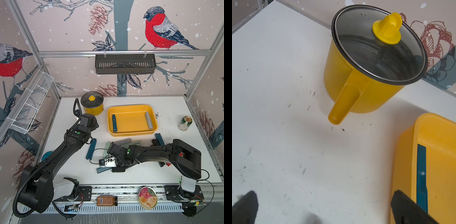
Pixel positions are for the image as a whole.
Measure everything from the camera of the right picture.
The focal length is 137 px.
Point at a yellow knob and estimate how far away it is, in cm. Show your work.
Position in the image: (387, 28)
Endpoints: (372, 26), (399, 29)
Apparent size = √((399 − 372)² + (29 − 26)²) = 27 px
Actual size ≈ 3.9 cm
Distance from the camera = focal length × actual size ÷ apparent size = 137 × 3.9 ÷ 27 = 19.8 cm
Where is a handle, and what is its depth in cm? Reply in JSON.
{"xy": [343, 105], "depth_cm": 22.0}
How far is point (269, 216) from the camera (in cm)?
20.5
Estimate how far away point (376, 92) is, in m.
0.222
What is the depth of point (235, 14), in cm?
38.4
